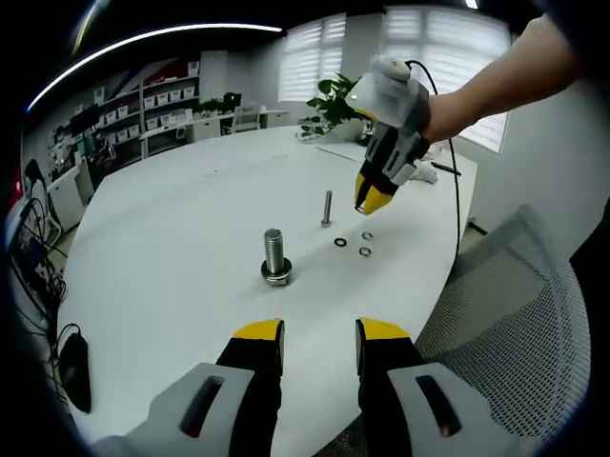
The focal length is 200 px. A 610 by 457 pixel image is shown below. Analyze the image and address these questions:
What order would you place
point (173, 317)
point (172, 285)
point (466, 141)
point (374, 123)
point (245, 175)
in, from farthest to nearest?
point (466, 141) → point (374, 123) → point (245, 175) → point (172, 285) → point (173, 317)

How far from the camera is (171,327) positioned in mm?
162

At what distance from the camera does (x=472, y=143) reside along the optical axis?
5.427 ft

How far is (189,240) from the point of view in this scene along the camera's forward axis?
0.909 feet

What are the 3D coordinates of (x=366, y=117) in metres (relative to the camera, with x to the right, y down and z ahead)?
(0.251, -0.574, 0.870)

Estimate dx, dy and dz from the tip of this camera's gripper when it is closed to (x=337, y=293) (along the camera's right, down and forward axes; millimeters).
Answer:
(28, 21, 104)

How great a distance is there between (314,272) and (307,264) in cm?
1.7

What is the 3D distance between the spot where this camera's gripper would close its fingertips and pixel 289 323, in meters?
0.09

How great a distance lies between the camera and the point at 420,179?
1.934 ft

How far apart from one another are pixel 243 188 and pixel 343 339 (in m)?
0.37

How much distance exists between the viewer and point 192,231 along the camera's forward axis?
29.3 cm

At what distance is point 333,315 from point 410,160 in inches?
7.67

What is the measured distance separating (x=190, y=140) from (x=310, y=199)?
302.7cm

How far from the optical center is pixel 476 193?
1.81m

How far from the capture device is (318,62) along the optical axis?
2756mm

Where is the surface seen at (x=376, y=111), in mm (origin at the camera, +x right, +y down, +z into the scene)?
(61, -121, 169)

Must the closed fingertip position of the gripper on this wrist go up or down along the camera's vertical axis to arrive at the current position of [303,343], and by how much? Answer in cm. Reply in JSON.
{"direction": "down", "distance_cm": 5.8}

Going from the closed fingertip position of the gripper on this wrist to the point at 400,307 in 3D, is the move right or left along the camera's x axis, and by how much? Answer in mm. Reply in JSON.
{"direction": "right", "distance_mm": 104}

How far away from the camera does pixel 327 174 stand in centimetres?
52.9

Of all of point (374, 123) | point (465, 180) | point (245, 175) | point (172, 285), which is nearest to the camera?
point (172, 285)

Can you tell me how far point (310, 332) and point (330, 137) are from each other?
882 mm

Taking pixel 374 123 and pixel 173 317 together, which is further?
pixel 374 123

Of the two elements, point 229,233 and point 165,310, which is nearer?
point 165,310

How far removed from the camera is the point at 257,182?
1.504ft

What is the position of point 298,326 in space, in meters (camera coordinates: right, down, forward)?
(-0.018, 0.096, 0.191)

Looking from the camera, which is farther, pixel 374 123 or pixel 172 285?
pixel 374 123

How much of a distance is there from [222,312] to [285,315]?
7.0 centimetres
